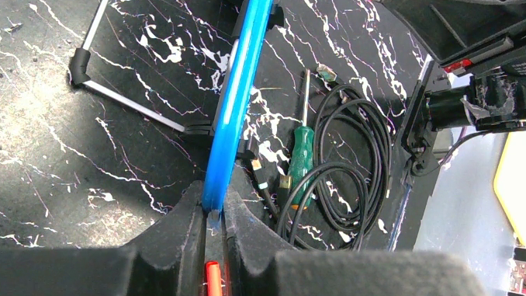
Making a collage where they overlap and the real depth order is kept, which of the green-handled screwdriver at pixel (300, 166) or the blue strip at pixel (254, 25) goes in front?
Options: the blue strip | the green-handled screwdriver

the blue strip

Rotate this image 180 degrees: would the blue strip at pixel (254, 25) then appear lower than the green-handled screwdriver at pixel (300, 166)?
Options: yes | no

yes

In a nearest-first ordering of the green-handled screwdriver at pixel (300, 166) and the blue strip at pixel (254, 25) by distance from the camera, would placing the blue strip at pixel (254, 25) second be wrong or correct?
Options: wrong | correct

wrong

